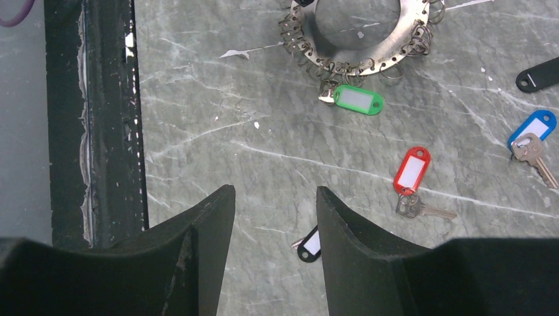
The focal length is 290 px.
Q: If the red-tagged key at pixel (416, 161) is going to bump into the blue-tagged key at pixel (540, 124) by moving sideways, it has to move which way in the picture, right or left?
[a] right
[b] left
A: [a]
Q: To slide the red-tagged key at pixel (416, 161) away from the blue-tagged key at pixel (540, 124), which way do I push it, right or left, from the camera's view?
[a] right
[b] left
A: [b]
